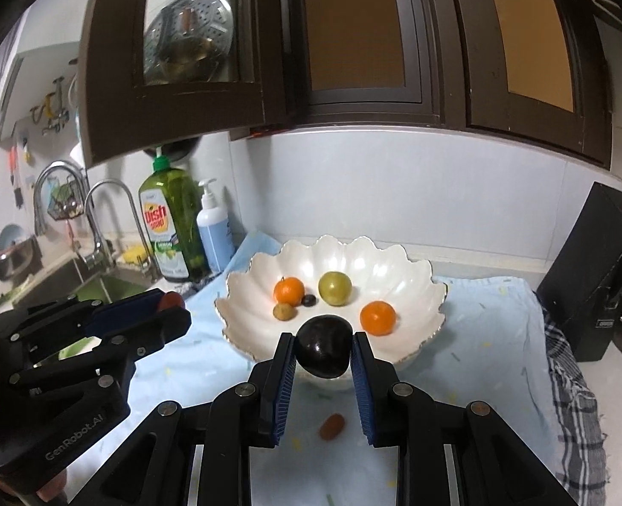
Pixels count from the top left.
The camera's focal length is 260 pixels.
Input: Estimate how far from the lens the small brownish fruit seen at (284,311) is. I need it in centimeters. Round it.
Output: ~35 centimeters
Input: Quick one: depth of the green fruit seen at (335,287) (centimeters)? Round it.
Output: ~36 centimeters
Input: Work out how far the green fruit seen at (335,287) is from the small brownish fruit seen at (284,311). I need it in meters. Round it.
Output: ~0.08 meters
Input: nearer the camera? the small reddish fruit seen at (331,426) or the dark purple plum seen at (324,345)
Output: The dark purple plum
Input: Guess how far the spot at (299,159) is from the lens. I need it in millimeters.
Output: ~420 millimeters
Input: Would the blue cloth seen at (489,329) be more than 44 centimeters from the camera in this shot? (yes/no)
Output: No
